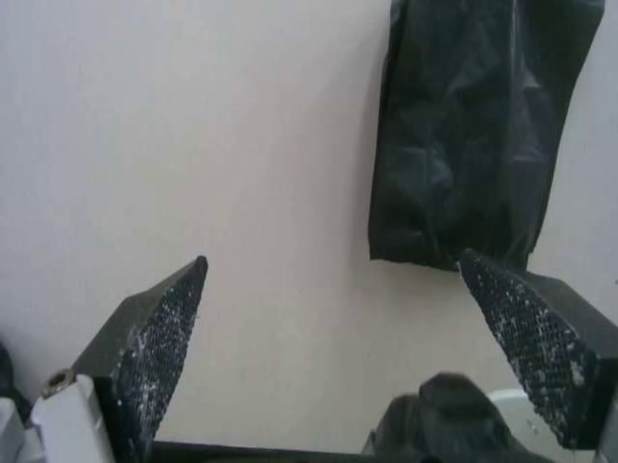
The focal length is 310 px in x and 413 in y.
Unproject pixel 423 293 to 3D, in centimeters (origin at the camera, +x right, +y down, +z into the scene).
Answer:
(20.3, 7.6, 55.2)

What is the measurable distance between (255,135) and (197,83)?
0.305ft

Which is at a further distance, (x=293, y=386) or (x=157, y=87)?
(x=293, y=386)

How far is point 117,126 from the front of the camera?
1.446ft

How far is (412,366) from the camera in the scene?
0.59 metres

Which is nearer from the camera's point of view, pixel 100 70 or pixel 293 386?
pixel 100 70

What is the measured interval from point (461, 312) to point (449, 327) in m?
0.03

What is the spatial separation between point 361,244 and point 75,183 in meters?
0.45

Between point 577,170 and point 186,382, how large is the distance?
0.70 metres

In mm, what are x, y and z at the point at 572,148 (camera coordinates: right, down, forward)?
(383, -95, 449)

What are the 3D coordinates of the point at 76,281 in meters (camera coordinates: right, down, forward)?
(-0.384, 0.057, 0.515)

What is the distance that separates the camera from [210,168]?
0.46m

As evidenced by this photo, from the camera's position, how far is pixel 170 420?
622 mm

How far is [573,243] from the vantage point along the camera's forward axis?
0.50 metres

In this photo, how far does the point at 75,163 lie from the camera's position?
0.46 metres

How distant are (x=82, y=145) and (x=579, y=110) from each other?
0.70 meters

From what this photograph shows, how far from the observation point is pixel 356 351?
582mm

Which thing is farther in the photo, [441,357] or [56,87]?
[441,357]

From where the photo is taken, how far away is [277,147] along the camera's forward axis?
1.493 feet

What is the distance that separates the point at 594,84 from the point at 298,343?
52.8 centimetres

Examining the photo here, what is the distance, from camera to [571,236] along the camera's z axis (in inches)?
19.54
